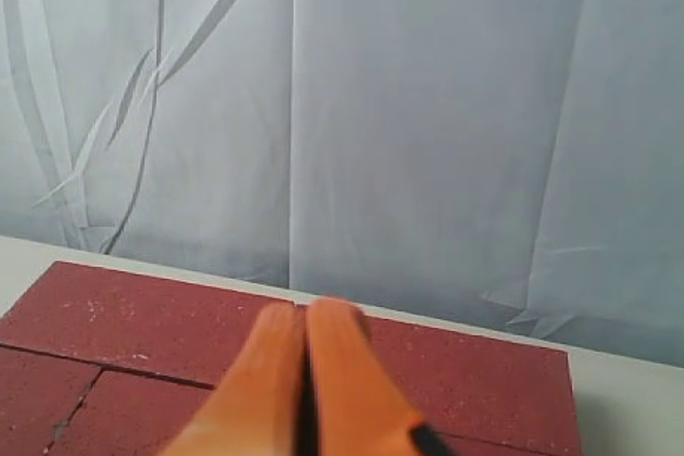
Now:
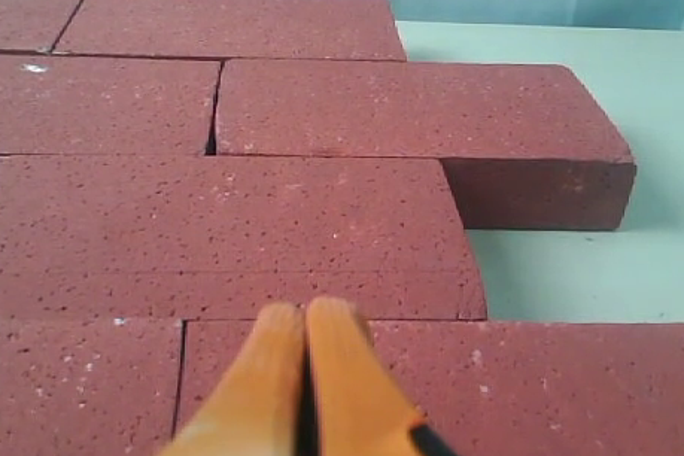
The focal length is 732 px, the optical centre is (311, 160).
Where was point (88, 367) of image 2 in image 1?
out of view
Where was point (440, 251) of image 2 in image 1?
out of view
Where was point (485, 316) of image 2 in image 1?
out of view
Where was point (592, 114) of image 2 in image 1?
out of view
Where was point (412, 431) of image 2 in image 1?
on the gripper
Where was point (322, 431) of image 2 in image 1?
on the gripper
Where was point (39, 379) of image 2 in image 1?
out of view
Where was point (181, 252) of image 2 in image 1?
out of view
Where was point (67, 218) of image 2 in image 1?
out of view
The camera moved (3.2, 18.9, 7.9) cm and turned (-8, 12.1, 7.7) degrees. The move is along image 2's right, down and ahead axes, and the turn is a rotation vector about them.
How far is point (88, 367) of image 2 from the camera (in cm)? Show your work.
Same point in image 1: out of view, so can't triangulate
Depth ≈ 27.0 cm
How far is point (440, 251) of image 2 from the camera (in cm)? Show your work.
Same point in image 1: out of view, so can't triangulate
Depth ≈ 33.6 cm
